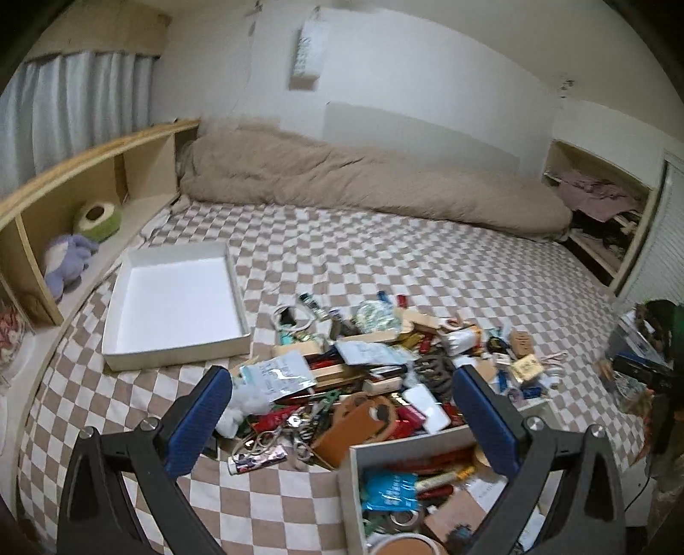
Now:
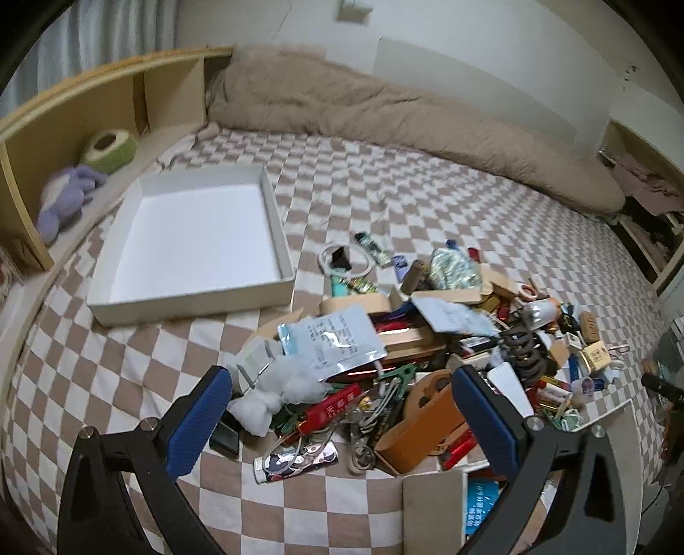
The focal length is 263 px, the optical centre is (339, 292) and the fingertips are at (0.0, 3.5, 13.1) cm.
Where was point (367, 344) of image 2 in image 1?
[302, 376]
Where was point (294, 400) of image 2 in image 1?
[252, 413]
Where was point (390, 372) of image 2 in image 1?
[320, 395]
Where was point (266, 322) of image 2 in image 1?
[233, 366]
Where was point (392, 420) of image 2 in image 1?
[324, 428]
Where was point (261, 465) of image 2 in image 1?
[232, 461]
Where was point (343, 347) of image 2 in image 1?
[285, 379]
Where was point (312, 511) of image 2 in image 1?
[270, 494]
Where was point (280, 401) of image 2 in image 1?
[242, 415]
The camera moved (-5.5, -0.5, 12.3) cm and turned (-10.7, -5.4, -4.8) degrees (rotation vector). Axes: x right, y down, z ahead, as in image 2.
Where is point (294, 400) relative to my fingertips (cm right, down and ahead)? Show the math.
In image 1: (252, 413)
Lens distortion: too large to triangulate
Depth by eye ≈ 20.5 cm
Right of the camera ≈ -3.8 cm
Down from the camera ≈ 9.0 cm
Offset = (right, down, depth) − fingertips = (-3.8, 9.0, 20.5) − (0.0, 3.5, 13.1) = (-3.8, 5.5, 7.4) cm
If I closed now, would that point be between the fingertips? no
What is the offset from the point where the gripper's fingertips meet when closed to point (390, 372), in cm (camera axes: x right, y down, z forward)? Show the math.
In image 1: (320, 395)
Lens distortion: too large to triangulate
Depth by eye ≈ 25.4 cm
Right of the camera ≈ 5.2 cm
Down from the camera ≈ 8.1 cm
Offset = (right, down, depth) − fingertips = (5.2, 8.1, 25.4) − (0.0, 3.5, 13.1) = (5.2, 4.6, 12.3) cm
If I closed now, would that point be between the fingertips? no
